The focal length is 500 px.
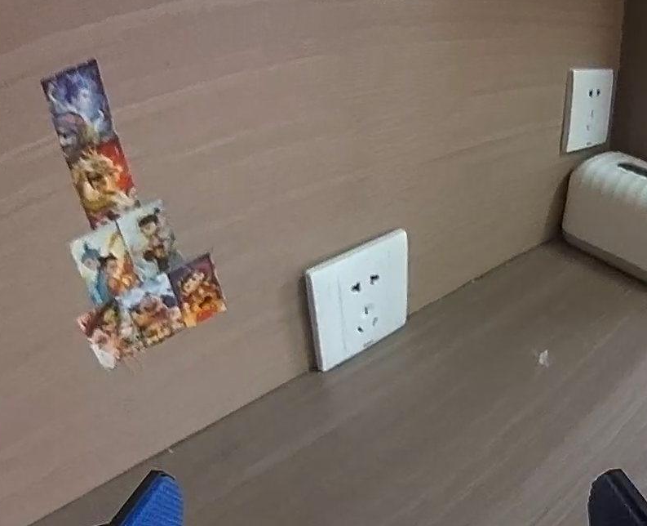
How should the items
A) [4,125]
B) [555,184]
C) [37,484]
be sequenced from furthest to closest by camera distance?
[555,184]
[37,484]
[4,125]

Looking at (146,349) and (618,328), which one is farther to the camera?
(618,328)

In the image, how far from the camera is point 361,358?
36.6cm

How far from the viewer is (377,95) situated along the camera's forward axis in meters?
0.299

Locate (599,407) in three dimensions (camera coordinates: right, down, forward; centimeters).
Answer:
(18.7, 9.4, 29.5)

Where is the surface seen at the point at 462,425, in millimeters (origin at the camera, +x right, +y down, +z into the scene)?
(88, 103, 300)

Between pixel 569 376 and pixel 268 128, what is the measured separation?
264 millimetres

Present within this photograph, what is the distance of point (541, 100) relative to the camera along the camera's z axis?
39.4 centimetres

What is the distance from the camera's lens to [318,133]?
0.288m

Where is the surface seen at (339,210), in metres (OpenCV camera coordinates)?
(0.010, -0.034, 0.320)

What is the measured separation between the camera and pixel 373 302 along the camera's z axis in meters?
0.356

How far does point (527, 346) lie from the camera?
1.171ft

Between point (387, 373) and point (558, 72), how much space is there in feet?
0.992

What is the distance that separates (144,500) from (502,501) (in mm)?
226

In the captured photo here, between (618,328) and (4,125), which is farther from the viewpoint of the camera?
(618,328)

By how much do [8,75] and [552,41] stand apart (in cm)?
39.4

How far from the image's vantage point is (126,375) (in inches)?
10.72

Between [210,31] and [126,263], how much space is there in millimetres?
124

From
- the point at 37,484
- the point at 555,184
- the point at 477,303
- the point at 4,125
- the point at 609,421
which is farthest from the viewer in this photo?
the point at 555,184

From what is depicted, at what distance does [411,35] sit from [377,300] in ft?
0.608

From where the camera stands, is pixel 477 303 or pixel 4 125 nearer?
pixel 4 125

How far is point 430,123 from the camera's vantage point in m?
0.334

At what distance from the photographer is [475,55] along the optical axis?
330 millimetres
